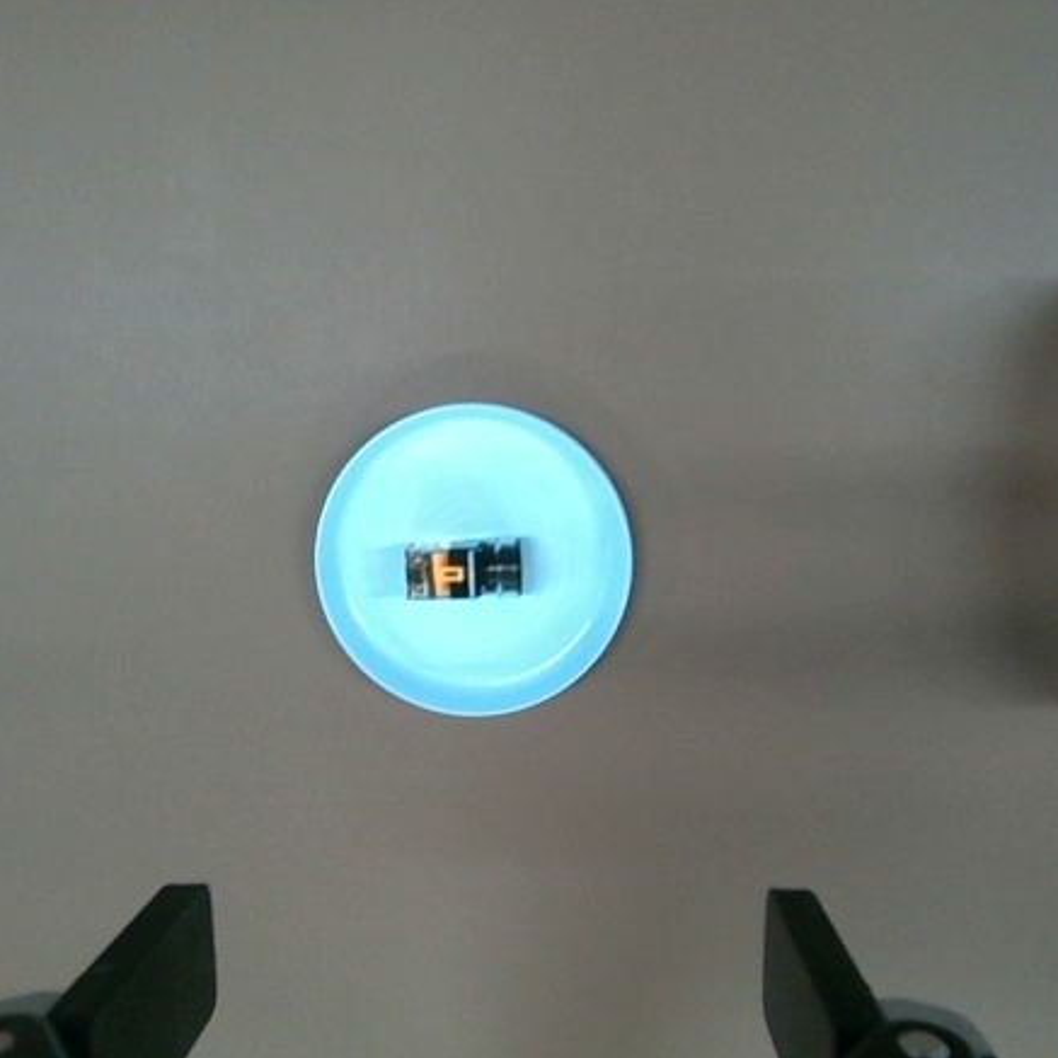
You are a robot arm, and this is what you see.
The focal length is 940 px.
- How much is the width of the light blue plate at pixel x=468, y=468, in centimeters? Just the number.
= 18.6
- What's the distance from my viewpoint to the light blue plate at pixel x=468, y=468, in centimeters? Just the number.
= 55.4
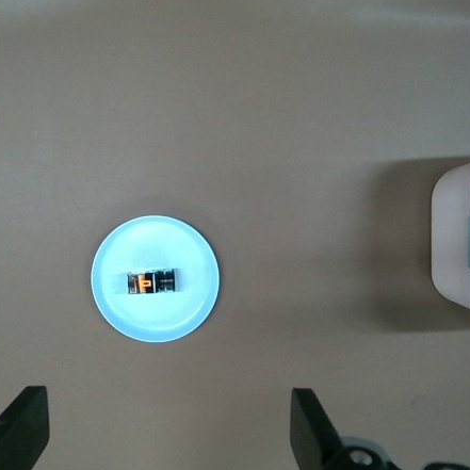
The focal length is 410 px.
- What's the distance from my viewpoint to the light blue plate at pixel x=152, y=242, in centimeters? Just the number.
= 60.9
